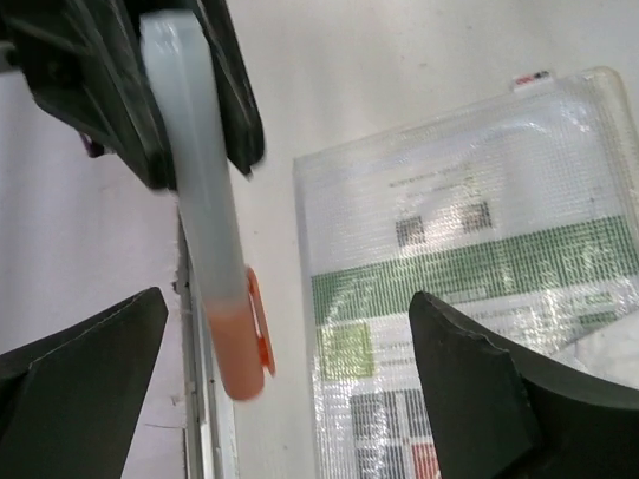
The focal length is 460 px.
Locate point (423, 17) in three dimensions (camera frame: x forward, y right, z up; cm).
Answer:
(38.8, 8.6, 18.4)

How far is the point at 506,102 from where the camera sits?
13.25 inches

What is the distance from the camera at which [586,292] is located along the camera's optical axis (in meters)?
0.282

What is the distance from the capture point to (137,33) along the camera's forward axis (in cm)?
10.8

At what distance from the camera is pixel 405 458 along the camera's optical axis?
0.295 metres

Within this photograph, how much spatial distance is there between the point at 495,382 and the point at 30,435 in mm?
83

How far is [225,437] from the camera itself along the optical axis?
13.87 inches

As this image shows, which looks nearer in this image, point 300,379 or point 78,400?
point 78,400

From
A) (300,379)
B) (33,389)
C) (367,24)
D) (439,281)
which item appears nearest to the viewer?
(33,389)

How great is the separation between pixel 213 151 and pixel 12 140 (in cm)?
60.7

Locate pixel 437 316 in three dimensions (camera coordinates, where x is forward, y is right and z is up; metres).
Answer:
(0.123, 0.031, -0.020)

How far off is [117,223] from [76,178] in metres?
0.098

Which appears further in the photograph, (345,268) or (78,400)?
(345,268)

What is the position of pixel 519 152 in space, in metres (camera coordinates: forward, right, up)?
(0.322, 0.137, 0.060)

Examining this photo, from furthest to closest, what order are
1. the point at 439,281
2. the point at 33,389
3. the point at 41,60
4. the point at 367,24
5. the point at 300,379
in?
the point at 367,24, the point at 300,379, the point at 439,281, the point at 41,60, the point at 33,389

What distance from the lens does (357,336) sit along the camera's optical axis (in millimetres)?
331

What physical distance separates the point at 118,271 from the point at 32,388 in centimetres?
39.2

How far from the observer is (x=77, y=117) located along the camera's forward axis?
13.9 centimetres

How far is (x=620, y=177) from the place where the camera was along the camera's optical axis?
0.292m

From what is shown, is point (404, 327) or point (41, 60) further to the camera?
point (404, 327)

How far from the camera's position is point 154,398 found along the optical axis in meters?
0.382

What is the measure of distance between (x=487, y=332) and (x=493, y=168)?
0.242 metres

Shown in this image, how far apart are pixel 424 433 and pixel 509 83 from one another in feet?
0.833
